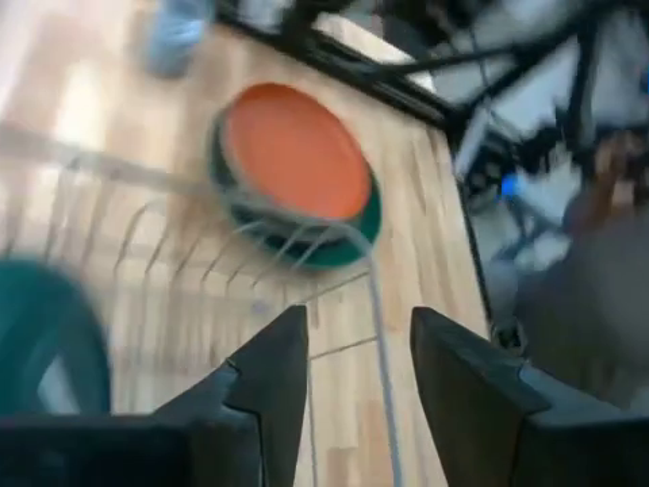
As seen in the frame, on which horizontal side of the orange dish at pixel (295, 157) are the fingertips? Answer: Right.
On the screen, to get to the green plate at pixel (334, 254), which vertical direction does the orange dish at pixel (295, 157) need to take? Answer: Down.
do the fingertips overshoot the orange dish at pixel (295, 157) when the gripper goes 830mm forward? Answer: Yes.
